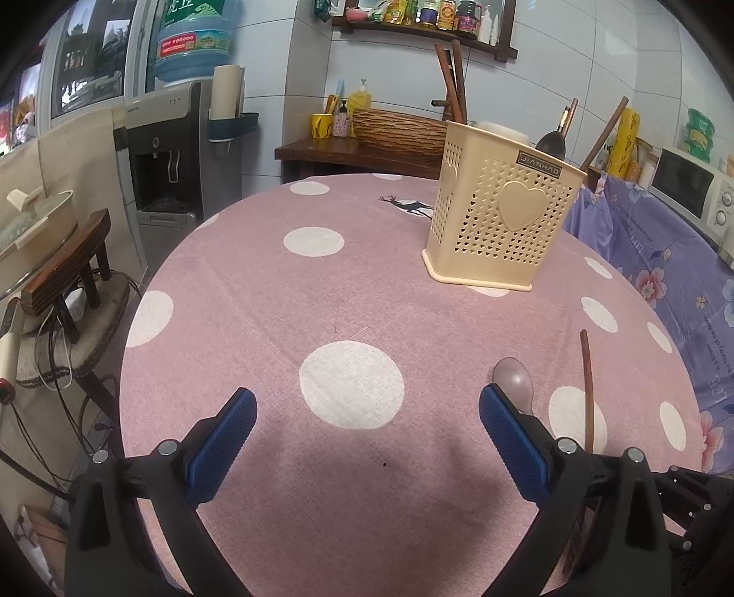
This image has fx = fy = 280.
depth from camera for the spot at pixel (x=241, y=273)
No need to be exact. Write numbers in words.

Twenty-five centimetres.

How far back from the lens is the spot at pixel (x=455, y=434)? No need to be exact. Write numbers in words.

Sixteen centimetres.

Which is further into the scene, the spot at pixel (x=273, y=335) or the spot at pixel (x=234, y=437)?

The spot at pixel (x=273, y=335).

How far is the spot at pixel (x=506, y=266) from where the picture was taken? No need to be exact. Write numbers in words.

Twenty-seven centimetres.

